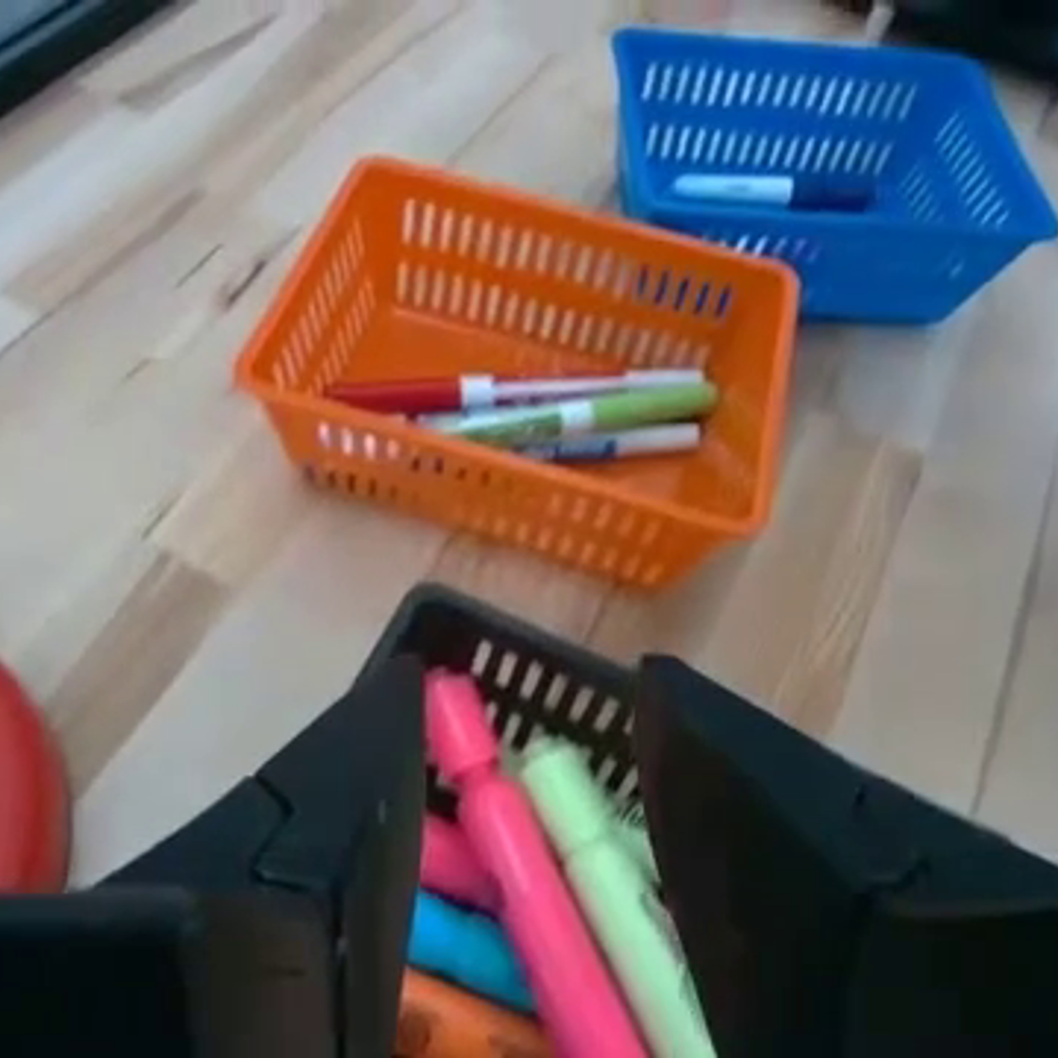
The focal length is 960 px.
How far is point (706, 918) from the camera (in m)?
0.085
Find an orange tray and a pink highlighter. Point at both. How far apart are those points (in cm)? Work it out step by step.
Orange tray: pixel (459, 277), depth ≈ 34.6 cm
Pink highlighter: pixel (571, 983), depth ≈ 20.7 cm
Offset across the image ≈ 19.3 cm
Depth offset = 34.6 - 20.7 = 13.9 cm
Distance = √(offset across the image² + depth offset²) = √(19.3² + 13.9²) = 23.8 cm
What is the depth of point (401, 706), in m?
0.090
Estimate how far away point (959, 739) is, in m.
0.285
